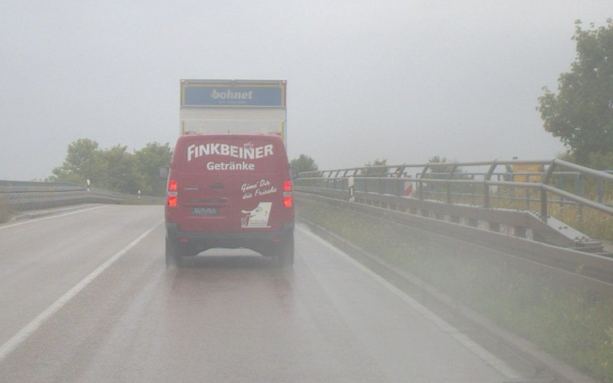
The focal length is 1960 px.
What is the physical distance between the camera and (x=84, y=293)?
70.1 feet

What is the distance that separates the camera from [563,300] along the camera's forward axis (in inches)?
675

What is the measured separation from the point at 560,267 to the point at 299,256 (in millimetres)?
9675

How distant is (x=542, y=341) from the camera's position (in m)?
15.7

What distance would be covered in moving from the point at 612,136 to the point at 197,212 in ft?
110

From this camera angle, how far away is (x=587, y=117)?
59509 mm

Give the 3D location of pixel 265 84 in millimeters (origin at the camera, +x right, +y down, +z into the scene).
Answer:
(-968, -2487, 45739)

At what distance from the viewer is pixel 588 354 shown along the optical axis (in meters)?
13.8

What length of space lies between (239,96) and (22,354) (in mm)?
31217

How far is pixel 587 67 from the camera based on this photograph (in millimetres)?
59414

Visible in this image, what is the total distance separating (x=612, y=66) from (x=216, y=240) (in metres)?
34.3

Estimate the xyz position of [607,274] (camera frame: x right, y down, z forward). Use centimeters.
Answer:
(245, 68, 1607)

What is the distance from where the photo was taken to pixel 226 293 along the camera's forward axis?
2178cm

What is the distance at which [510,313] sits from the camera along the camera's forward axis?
16.9 m

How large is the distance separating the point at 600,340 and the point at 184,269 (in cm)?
1295

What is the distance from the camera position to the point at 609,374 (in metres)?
12.8

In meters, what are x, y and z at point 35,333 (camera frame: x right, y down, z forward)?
(-2.29, 1.19, 16.42)

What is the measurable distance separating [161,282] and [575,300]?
757cm
